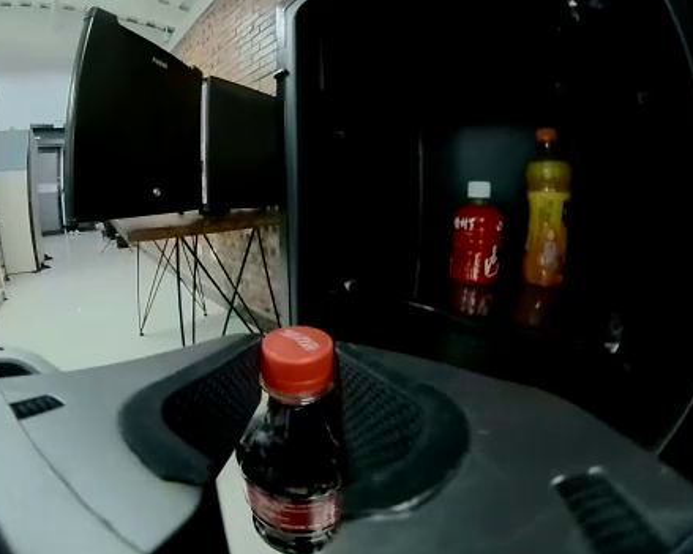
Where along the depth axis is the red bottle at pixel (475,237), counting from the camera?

11.9 in.

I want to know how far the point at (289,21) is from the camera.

6.6 in.

